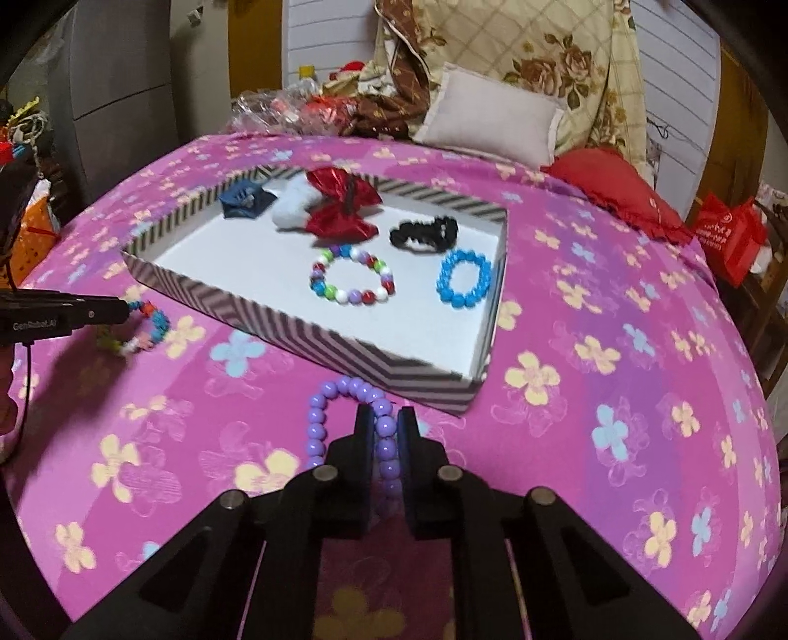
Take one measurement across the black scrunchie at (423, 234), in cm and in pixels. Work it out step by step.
Real size ≈ 6.3 cm
Opposite edges: (389, 234), (457, 234)
Size in the image = 457 − 389 = 68 px
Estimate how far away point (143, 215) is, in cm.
34.4
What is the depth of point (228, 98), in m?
1.037
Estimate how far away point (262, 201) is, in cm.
31.6
